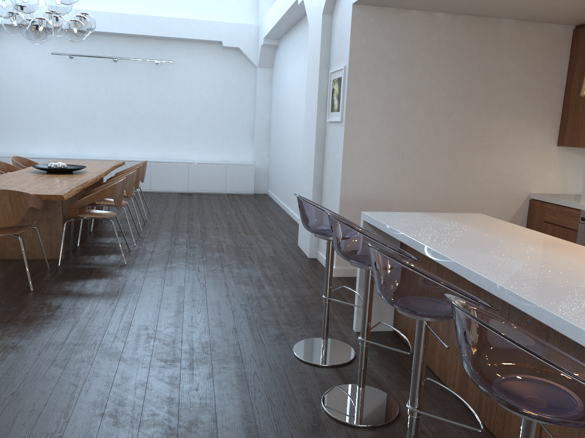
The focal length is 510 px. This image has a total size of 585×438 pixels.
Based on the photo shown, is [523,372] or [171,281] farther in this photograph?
[171,281]

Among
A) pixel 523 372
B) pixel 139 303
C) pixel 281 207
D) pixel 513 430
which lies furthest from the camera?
pixel 281 207

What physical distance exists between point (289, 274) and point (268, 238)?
155 centimetres

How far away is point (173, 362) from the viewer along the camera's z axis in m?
3.01

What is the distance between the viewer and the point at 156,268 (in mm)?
4903

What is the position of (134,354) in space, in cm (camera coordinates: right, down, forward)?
(-96, 83, 309)

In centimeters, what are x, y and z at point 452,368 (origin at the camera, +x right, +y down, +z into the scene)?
(89, 83, 280)

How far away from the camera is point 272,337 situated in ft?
11.2

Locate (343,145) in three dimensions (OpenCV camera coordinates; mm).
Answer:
(468, -685, 4689)

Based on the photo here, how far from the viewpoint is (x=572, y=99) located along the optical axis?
4.91 m

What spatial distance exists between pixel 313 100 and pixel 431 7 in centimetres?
152

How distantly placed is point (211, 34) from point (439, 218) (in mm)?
7826

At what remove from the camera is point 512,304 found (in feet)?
6.04

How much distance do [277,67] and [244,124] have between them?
1529mm

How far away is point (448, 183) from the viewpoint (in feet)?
16.3

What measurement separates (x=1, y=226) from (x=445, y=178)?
3.94 meters

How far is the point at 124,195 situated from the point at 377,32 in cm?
373

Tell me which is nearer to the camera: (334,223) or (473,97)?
(334,223)

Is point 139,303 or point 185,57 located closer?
point 139,303

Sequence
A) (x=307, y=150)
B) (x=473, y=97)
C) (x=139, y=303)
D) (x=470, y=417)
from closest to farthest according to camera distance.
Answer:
(x=470, y=417) → (x=139, y=303) → (x=473, y=97) → (x=307, y=150)

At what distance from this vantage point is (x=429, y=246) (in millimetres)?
2513

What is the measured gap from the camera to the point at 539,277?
6.70 ft

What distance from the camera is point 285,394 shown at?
8.87 ft
